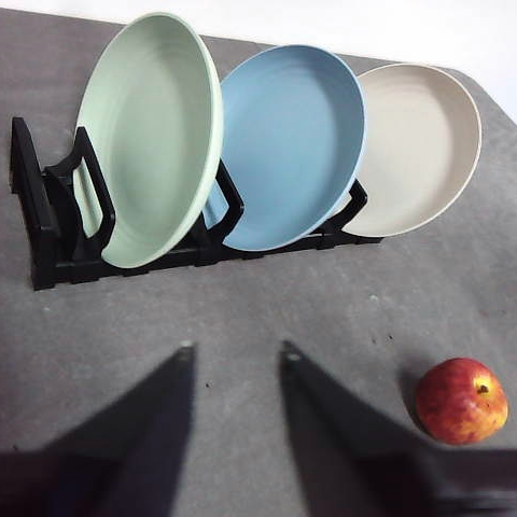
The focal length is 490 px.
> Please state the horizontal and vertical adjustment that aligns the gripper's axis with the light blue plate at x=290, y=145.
5.0 cm to the right / 0.9 cm up
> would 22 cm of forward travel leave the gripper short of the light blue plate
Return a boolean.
true
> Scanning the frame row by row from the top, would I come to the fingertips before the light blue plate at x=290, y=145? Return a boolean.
false
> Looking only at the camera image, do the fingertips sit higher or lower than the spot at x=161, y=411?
higher
